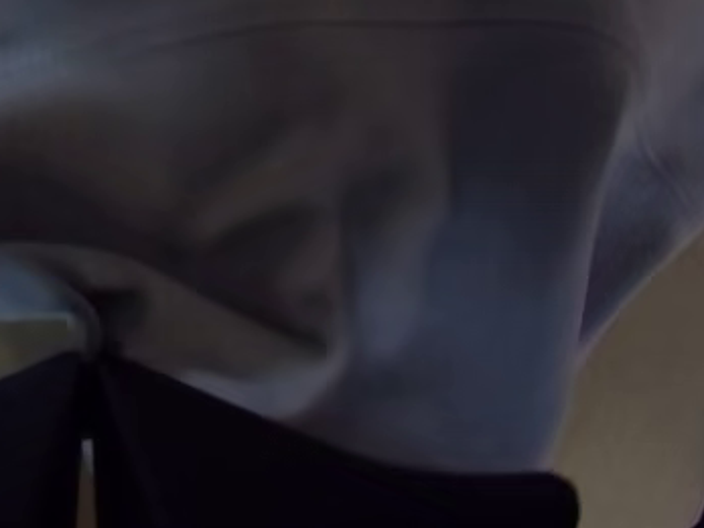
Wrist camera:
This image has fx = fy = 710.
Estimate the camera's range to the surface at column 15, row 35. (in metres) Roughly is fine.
Looks like 0.09 m.
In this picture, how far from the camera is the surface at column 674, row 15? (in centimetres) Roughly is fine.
Estimated at 14 cm.
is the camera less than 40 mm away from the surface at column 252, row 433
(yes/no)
no
